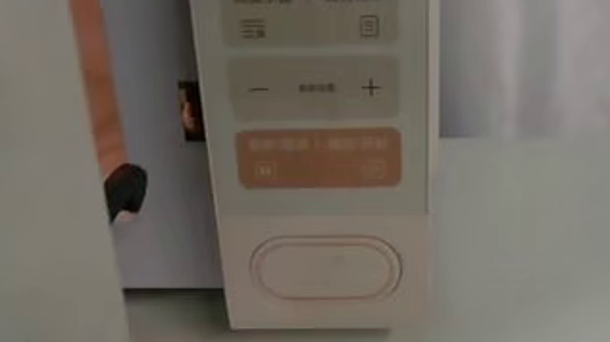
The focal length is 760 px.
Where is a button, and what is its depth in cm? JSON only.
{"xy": [326, 269], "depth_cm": 29.3}
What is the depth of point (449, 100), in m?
0.598
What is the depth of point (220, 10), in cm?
25.3
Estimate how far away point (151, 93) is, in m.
0.270
